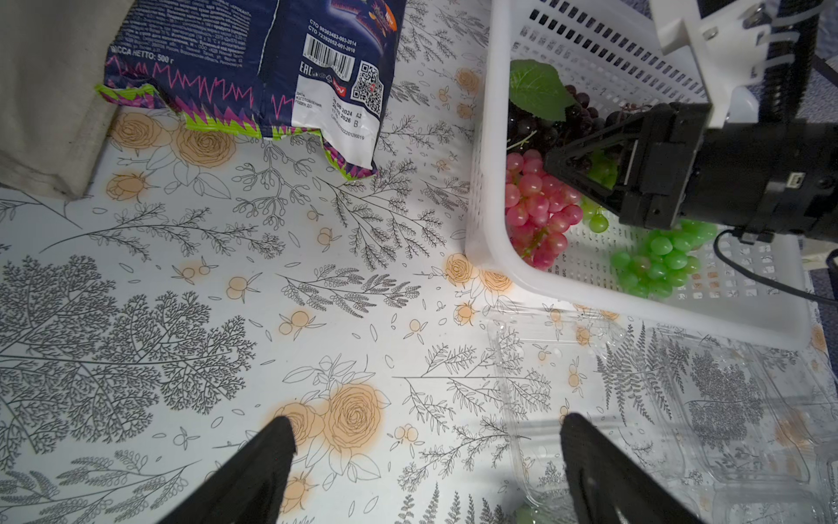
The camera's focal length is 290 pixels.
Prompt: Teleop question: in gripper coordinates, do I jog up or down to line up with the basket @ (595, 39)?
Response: up

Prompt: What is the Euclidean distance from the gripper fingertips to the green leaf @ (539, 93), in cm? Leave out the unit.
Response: 27.9

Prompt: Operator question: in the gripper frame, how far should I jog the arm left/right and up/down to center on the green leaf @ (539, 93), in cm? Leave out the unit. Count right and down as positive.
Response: (10.6, -9.4)

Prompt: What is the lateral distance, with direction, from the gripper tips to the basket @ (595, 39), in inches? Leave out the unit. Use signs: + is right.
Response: 6.5

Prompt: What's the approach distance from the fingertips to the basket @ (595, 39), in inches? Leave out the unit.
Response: 11.0

